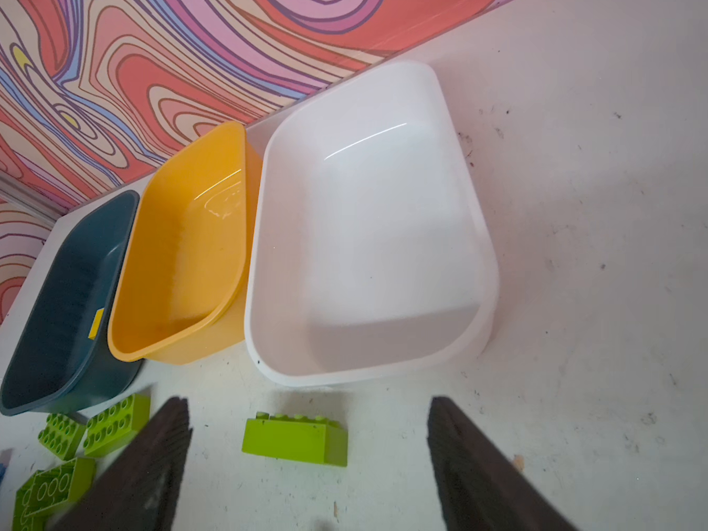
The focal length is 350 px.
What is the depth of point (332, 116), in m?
0.352
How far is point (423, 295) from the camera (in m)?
0.255
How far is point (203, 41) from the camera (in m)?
0.477
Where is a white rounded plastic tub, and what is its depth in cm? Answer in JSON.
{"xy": [373, 291], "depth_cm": 27.7}
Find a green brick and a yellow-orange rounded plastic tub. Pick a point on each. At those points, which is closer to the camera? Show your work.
Green brick: at (297, 437), depth ≈ 22.3 cm
Yellow-orange rounded plastic tub: at (181, 289), depth ≈ 40.6 cm
Depths: 22.3 < 40.6
Closer to the camera: green brick
